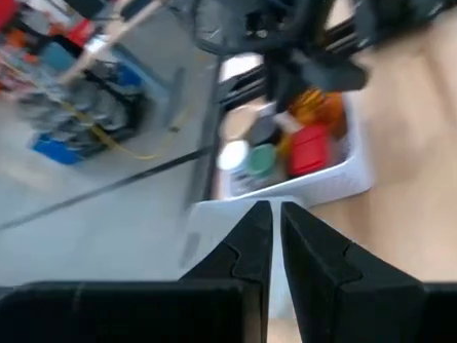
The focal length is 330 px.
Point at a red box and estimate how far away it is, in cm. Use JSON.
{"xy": [310, 157], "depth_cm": 40.2}
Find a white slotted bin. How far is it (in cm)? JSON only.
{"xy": [340, 182], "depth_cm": 40.1}
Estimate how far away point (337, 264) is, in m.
0.065
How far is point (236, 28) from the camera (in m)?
0.293
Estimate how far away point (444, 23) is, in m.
0.486
